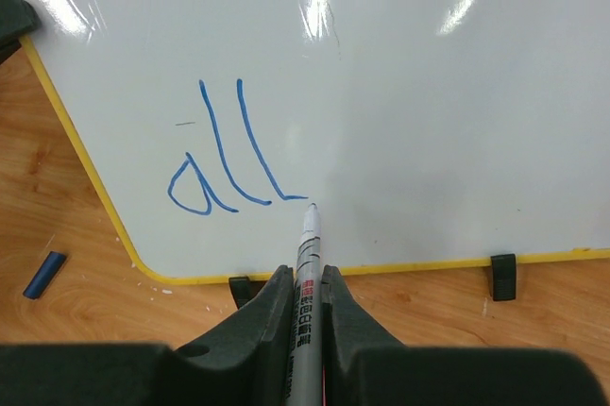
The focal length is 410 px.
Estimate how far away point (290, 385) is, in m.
0.09
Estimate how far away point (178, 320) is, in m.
0.30
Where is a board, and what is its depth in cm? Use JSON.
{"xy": [483, 127], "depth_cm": 19.4}
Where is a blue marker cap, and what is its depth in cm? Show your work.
Location: (53, 263)
Opposite edges: (30, 297), (59, 253)
Size in pixels = √((59 - 30)² + (297 - 253)²) = 53 px
True size ≈ 4.1 cm
Depth = focal length · true size / size in pixels = 410 · 4.1 / 53 = 31.7 cm
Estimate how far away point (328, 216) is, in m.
0.23
